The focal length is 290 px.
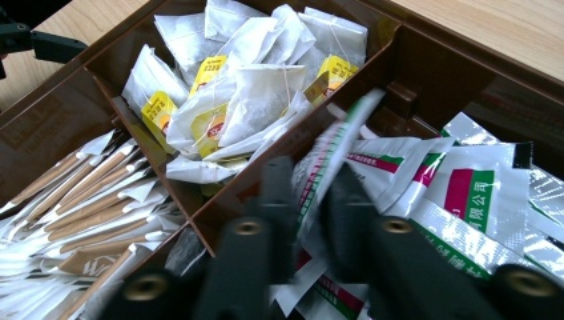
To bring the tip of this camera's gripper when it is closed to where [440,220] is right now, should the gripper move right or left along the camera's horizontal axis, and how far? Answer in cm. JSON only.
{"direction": "right", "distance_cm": 4.6}

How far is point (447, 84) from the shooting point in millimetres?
129

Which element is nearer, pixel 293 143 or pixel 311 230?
pixel 311 230

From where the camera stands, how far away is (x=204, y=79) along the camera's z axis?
16.1 cm

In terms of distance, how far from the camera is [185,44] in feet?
0.569

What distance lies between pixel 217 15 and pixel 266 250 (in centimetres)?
16.6

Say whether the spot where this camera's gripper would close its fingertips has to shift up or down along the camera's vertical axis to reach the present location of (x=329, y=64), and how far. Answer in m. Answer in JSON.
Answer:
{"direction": "up", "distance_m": 0.057}

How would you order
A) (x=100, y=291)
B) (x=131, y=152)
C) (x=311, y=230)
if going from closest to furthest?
1. (x=311, y=230)
2. (x=100, y=291)
3. (x=131, y=152)

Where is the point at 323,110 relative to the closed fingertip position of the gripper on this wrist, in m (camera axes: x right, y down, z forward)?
(0.010, -0.029, 0.017)

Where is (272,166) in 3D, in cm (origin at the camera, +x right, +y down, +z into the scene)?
(-0.3, 0.2, 10.0)

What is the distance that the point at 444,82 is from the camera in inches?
5.08

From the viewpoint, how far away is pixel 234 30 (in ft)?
0.581

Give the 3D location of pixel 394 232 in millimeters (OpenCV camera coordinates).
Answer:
(25, 16, 65)

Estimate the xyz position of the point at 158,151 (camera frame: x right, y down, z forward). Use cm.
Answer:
(-6.6, -0.5, 15.5)

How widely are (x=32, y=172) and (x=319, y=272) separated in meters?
0.194

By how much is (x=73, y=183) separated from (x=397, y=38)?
0.185m

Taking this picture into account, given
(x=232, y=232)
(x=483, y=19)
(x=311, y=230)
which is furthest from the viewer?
(x=483, y=19)

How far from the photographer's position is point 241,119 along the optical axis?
0.142 m

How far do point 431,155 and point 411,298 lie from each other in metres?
0.065

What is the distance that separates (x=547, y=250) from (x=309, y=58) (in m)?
0.127

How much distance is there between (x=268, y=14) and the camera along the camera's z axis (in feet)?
0.634

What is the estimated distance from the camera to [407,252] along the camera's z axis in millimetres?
58

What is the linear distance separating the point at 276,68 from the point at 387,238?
10.2 centimetres

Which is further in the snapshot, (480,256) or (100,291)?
(100,291)

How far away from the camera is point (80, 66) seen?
6.59 inches

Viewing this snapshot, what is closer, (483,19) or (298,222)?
(298,222)

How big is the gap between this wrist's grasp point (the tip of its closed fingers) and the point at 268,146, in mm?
23
